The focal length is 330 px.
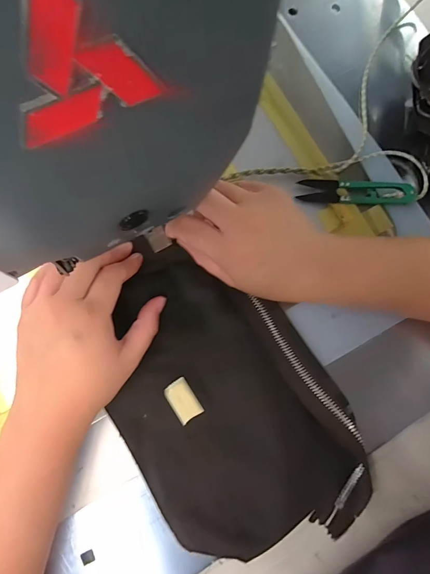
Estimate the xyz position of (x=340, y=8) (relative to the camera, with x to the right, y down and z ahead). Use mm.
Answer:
(131, -292, 363)

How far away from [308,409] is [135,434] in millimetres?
135

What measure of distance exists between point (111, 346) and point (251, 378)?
0.109m

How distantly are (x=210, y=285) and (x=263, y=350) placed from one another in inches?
2.69

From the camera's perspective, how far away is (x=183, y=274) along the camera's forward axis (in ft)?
0.913

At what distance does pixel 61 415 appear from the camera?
209 millimetres

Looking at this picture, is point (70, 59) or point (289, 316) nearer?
point (70, 59)

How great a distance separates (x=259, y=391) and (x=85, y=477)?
14.7 cm

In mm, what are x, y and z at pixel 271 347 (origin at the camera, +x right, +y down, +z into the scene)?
(46, 50, 269)

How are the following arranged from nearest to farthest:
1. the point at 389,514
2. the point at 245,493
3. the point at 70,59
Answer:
the point at 70,59 → the point at 245,493 → the point at 389,514

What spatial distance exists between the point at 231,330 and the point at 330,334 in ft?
0.285

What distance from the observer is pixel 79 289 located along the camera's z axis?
0.750ft

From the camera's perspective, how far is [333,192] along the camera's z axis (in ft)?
1.015

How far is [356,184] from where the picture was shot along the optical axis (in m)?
0.316

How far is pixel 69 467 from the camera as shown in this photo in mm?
217

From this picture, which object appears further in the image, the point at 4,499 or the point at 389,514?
the point at 389,514

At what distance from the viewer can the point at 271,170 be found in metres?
0.308

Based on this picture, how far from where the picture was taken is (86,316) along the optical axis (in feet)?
0.723

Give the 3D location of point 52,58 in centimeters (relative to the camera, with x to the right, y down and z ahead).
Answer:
(-3.2, -4.5, 6.8)

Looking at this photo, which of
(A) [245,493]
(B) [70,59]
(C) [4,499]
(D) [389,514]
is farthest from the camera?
(D) [389,514]

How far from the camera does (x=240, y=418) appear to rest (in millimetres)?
248

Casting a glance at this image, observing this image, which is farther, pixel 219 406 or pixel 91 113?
pixel 219 406

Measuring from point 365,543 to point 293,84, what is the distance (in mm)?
418
